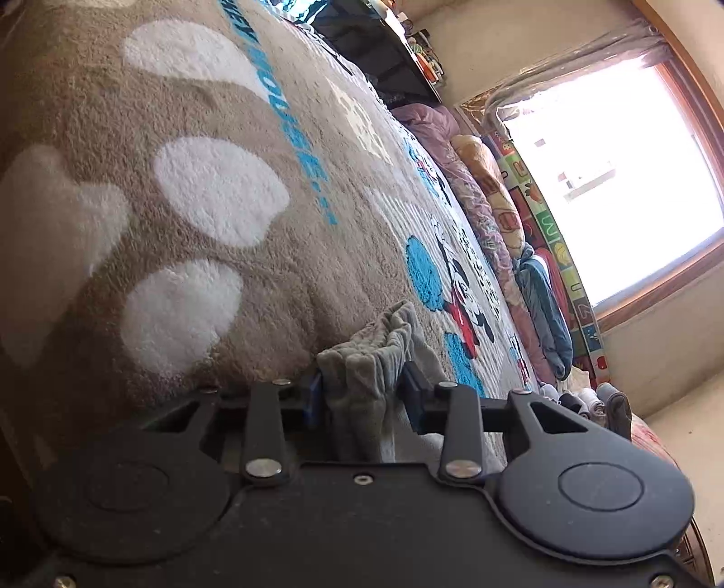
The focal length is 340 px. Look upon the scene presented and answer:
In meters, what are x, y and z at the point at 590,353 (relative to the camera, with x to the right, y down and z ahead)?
(1.323, 0.360, 1.623)

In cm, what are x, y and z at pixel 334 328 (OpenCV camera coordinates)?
(-1.5, 1.9, 17.2)

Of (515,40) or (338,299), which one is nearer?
(338,299)

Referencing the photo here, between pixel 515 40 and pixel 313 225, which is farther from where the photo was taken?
pixel 515 40

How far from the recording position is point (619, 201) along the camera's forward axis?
1.541 meters

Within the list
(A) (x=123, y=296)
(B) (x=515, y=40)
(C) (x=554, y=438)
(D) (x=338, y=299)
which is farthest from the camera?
(B) (x=515, y=40)

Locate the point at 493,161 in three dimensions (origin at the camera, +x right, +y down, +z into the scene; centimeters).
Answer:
(64.5, -65.0, 150.6)

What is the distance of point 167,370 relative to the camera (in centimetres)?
9.0

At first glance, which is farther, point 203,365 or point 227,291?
point 227,291

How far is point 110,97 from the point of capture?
9.7 centimetres

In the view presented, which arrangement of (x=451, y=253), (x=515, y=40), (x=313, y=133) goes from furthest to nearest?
(x=515, y=40) > (x=451, y=253) > (x=313, y=133)

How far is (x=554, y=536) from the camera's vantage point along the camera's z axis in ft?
0.123

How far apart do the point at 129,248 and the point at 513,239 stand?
1495mm

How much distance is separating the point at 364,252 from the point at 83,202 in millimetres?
189

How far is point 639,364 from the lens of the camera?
5.036 feet

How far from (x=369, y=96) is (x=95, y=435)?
0.799 m

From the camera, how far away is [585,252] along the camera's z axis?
5.555ft

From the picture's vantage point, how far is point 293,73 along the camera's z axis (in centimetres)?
29.2

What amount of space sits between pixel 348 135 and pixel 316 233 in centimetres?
23.2

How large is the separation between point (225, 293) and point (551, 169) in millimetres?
2019

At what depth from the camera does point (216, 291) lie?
4.64 inches

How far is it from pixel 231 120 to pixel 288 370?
0.144 metres

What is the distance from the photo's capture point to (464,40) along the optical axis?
1.618 meters
